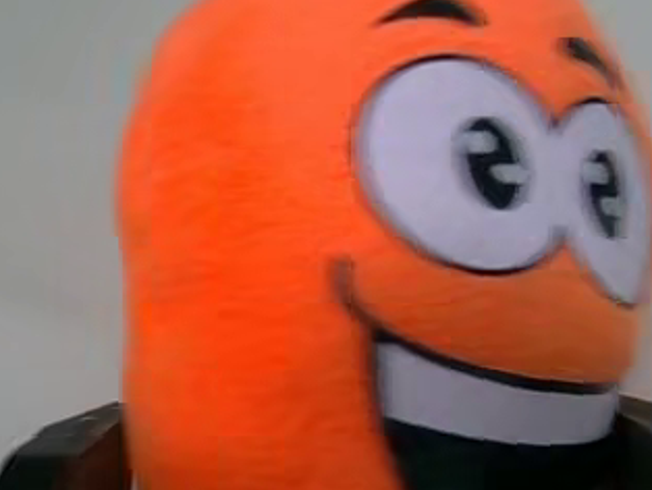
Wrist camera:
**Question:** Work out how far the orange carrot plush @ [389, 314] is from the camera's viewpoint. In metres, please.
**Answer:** 0.076 metres

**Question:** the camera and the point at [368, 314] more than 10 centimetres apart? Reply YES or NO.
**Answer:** NO

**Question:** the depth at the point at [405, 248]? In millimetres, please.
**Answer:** 78 millimetres

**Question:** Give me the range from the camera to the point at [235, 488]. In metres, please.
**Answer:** 0.074 metres

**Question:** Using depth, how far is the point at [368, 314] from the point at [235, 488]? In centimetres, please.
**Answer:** 2.1 centimetres

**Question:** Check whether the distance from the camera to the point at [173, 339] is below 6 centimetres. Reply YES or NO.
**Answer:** NO

